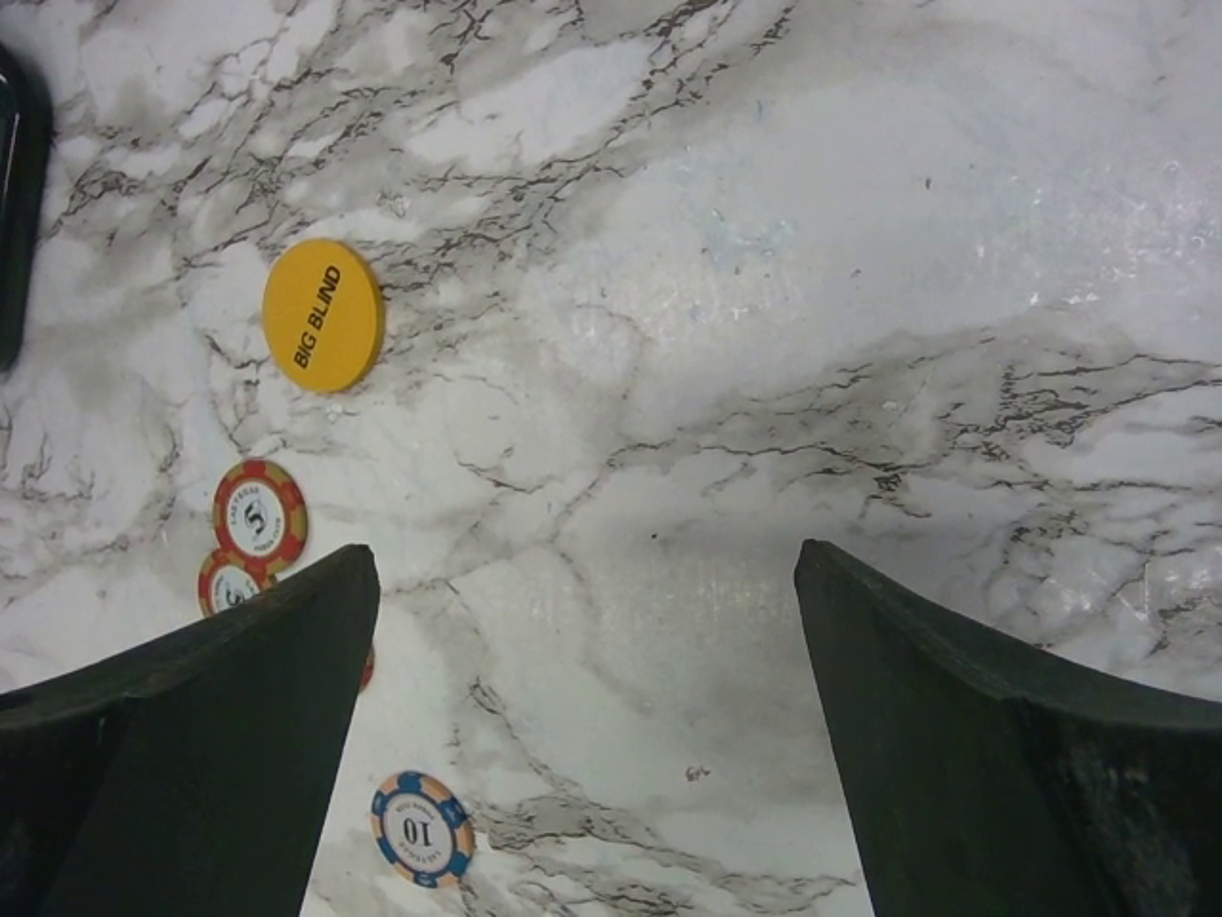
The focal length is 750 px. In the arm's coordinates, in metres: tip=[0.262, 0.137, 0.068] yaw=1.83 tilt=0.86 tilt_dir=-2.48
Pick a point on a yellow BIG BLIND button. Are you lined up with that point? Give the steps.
Yellow BIG BLIND button: pixel (325, 316)
Spot straight below the gripper: (679, 517)
Gap right in the image ≈ -0.115 m
Gap up in the image ≈ 0.057 m
Image right, in the arm's axes = (cos(yaw), sin(yaw)) = (cos(1.83), sin(1.83)) = (-0.256, 0.967)
Image up, in the arm's axes = (-sin(yaw), cos(yaw)) = (-0.967, -0.256)
Move = gap right · image right + gap up · image up = -0.115 · (-0.256, 0.967) + 0.057 · (-0.967, -0.256) = (-0.026, -0.126) m
New position = tip + move = (0.262, 0.137) + (-0.026, -0.126) = (0.236, 0.011) m
Distance to move = √((-0.026)² + (-0.126)²) = 0.129 m
Lined up (within 0.02 m)? 0.129 ≥ 0.02, so no
